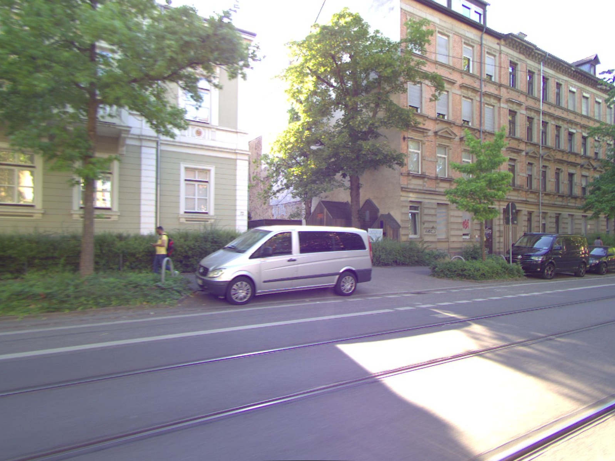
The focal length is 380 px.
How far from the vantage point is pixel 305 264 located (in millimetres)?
10159

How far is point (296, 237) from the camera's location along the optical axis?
33.0 ft

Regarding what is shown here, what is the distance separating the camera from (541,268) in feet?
54.5

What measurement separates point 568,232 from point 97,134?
1326 inches

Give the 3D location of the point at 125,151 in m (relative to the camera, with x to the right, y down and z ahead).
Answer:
(-6.68, -2.77, 13.95)

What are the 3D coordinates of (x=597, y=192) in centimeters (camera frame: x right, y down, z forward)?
(1810, -227, 2350)

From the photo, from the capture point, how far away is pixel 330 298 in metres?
9.48

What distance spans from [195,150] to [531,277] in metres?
14.9

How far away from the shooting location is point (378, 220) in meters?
21.9

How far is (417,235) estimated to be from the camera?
72.7 feet

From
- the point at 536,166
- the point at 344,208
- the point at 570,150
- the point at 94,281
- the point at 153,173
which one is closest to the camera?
the point at 94,281

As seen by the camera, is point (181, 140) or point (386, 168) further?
point (386, 168)

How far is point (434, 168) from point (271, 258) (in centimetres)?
1652

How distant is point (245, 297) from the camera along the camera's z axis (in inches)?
371

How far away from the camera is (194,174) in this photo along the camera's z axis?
15678 mm

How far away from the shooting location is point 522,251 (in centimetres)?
1688

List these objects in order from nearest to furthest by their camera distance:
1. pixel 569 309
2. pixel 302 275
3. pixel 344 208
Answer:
pixel 569 309
pixel 302 275
pixel 344 208

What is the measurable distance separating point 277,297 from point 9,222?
9.35 metres

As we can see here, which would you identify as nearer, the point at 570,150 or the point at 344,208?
the point at 344,208

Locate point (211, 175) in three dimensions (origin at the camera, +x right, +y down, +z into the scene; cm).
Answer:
(-399, -220, 1586)

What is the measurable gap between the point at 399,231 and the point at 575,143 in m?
23.0

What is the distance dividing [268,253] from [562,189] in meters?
30.8
